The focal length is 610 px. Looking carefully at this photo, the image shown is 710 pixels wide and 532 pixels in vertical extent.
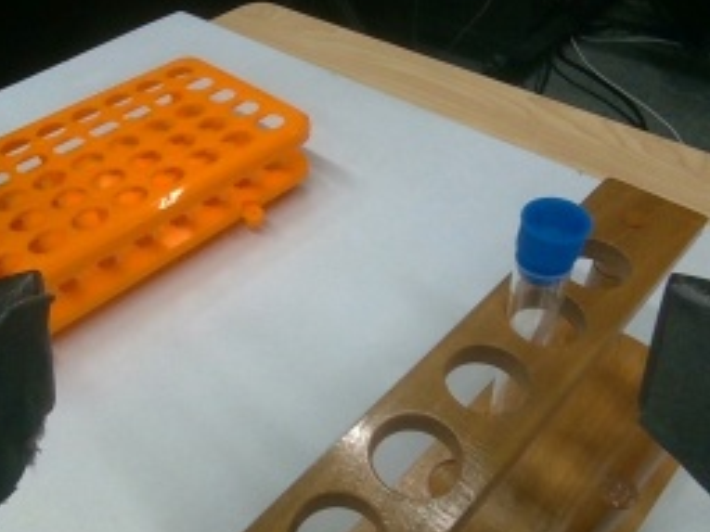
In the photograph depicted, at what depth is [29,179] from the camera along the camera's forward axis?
29.6 centimetres

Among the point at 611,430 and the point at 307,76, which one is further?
the point at 307,76

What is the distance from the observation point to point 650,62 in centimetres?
176.9

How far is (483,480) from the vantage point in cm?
15.0

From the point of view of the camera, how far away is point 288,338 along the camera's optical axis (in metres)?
0.287

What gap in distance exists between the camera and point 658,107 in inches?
63.57

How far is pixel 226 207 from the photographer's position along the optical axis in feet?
1.066

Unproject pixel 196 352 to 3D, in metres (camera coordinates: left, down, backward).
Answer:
(0.075, 0.041, -0.280)

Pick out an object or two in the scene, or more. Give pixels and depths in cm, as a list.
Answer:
- wooden rack (474,416): 16.2 cm

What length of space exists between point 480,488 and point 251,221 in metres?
0.211

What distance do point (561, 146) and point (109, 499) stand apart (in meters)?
0.355

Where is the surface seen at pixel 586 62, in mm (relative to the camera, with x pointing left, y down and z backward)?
(-641, -572, -1779)

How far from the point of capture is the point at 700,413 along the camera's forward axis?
83 millimetres

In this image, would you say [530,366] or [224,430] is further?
[224,430]

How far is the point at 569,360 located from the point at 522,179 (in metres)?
0.214

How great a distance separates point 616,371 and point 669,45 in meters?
1.882

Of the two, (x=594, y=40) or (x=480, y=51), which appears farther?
(x=594, y=40)

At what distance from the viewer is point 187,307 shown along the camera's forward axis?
29.9 cm
